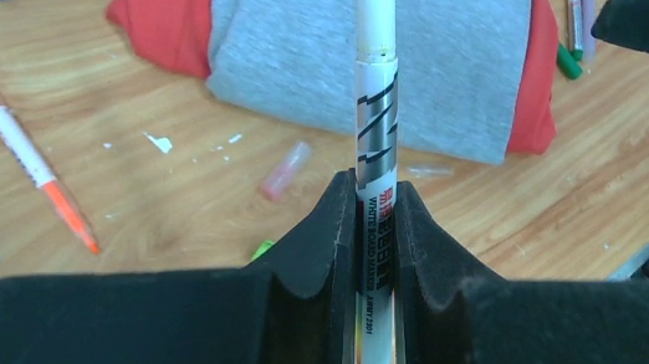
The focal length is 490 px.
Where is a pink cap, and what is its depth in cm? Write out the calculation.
Position in the image: (285, 170)
Endpoints: (266, 195), (309, 144)
Apparent size = √((309 - 266)² + (195 - 144)²) = 67 px
Actual size ≈ 4.1 cm
Depth = focal length × actual size / apparent size = 490 × 4.1 / 67 = 30.0 cm
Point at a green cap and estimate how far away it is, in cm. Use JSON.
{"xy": [568, 61], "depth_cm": 39.5}
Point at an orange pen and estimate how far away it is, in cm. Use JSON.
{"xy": [36, 167], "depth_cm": 25.2}
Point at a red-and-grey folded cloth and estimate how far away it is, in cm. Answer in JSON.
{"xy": [453, 24], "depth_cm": 33.1}
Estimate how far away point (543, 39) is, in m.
0.36
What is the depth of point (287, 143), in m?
0.31
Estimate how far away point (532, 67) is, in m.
0.35
